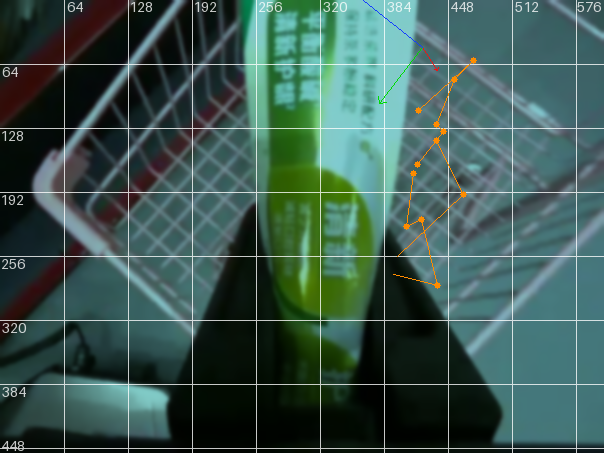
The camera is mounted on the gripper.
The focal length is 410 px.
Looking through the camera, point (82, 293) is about 100.9cm away.
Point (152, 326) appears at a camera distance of 101.7cm.
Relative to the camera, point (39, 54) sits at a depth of 56.7cm.
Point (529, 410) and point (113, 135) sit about 119.2cm from each other.
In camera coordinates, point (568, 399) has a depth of 102.9cm.
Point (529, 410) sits 101.8cm from the camera.
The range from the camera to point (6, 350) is 97.9cm.
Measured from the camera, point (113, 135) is 96.9cm away.
